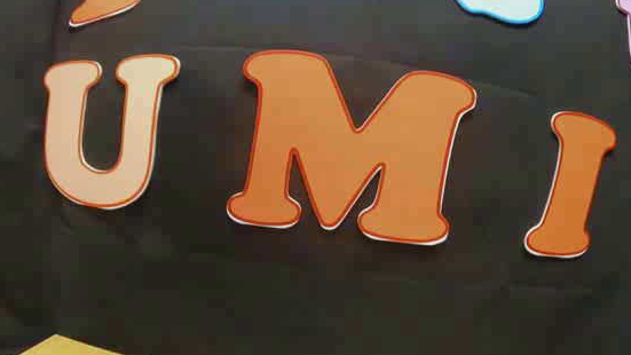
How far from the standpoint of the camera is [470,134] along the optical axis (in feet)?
1.765

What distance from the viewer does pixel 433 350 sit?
58.6 centimetres

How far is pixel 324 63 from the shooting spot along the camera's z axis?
537 mm

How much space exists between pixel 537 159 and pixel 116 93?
0.725m

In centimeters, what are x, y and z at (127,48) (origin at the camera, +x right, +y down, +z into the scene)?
(-33.0, -26.6, 55.3)

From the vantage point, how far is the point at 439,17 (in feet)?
1.715

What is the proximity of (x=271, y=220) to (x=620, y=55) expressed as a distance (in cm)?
75.5

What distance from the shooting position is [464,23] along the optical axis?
521mm

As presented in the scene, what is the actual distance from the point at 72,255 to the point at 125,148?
0.890ft

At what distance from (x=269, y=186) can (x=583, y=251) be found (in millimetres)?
583

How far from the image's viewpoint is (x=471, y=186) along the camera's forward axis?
0.546 metres

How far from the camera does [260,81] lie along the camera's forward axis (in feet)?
1.785

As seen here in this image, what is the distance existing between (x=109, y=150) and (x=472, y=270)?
0.666 metres

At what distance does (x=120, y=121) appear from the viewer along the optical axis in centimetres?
56.4

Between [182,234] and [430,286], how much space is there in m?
0.426

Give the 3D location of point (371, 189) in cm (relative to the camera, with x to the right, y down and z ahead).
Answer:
(8.5, 2.0, 55.3)

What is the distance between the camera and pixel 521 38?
51.7 cm

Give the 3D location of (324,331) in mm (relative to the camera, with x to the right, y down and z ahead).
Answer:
(13, 304, 591)
